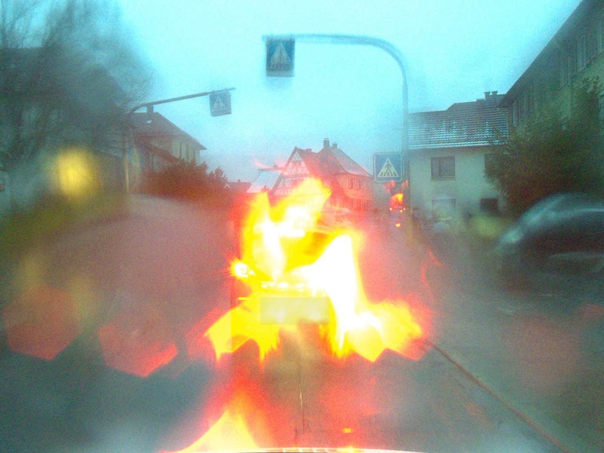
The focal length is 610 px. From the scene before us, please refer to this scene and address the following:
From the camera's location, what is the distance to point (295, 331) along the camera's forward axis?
711 centimetres

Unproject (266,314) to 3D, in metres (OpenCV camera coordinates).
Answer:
(-0.42, 0.98, 7.15)

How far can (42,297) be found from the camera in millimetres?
11406

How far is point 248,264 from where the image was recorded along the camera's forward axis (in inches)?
288

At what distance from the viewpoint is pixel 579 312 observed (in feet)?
30.6

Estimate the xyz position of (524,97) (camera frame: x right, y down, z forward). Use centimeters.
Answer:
(1128, -624, 3120)

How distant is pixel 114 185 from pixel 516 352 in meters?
21.1

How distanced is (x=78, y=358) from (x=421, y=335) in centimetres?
448

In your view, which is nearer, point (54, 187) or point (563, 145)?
point (563, 145)

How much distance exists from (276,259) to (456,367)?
2.35 metres

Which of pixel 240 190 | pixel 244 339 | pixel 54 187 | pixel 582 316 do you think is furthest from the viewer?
pixel 240 190

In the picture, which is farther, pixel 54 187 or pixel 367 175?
pixel 54 187

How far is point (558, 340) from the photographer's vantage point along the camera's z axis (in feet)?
24.4

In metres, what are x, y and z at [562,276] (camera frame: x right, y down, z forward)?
(5.14, 0.94, 12.22)

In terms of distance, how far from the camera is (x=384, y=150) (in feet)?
56.2

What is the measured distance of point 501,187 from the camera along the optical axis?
64.9 feet

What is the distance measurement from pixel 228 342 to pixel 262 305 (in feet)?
1.84

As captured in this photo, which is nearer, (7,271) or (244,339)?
(244,339)

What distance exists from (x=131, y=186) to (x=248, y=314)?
19505 mm

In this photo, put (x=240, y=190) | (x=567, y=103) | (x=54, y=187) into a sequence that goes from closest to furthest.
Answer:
(x=567, y=103) < (x=54, y=187) < (x=240, y=190)

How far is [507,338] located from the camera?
776cm

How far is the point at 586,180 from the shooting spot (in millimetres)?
18307

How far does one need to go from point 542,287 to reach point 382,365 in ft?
23.0
